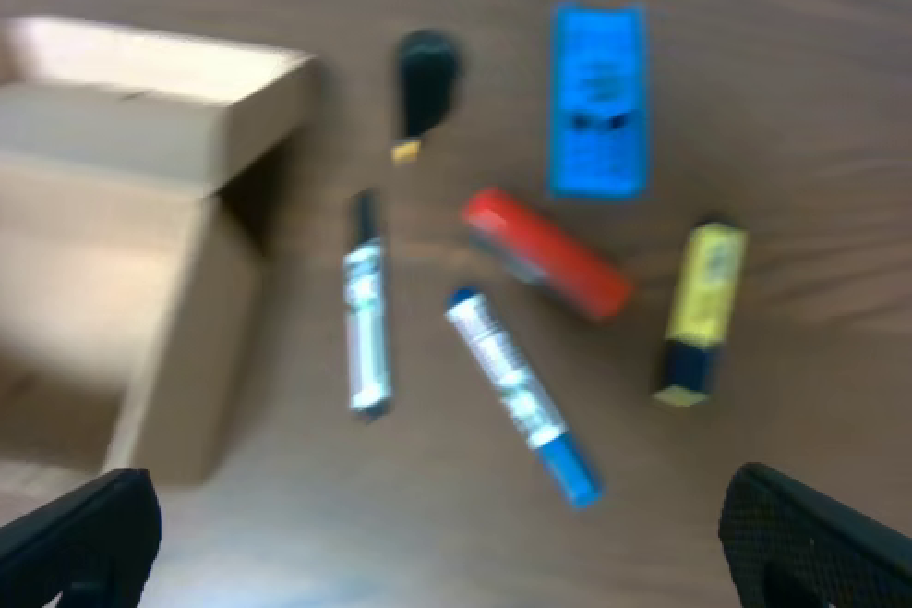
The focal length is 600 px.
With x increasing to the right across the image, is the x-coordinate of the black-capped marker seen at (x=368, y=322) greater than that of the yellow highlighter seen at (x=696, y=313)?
No.
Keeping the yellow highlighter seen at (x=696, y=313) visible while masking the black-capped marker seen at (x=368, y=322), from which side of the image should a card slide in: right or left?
Left.
